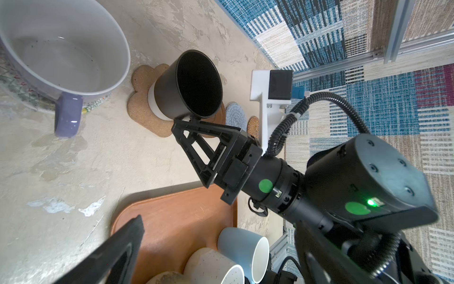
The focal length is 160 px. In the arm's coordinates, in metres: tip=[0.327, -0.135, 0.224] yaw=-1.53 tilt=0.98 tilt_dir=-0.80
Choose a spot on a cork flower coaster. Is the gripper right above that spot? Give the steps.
Cork flower coaster: at (141, 108)
Where the gripper would land: (109, 187)
Gap right in the image ≈ 0.035 m
Gap up in the image ≈ 0.117 m
Image right, in the arm's axes = (cos(yaw), sin(yaw)) = (cos(-1.53), sin(-1.53)) = (0.041, -0.999)
Image up, in the arm's axes = (-sin(yaw), cos(yaw)) = (0.999, 0.041)
Move = gap right × image right + gap up × image up = 0.035 × (0.041, -0.999) + 0.117 × (0.999, 0.041) = (0.118, -0.030) m
New position = tip + move = (0.327, -0.135) + (0.118, -0.030) = (0.445, -0.165) m
Distance to move = √(0.118² + (-0.030)²) = 0.122 m
Lined up (within 0.02 m)? 0.122 ≥ 0.02, so no
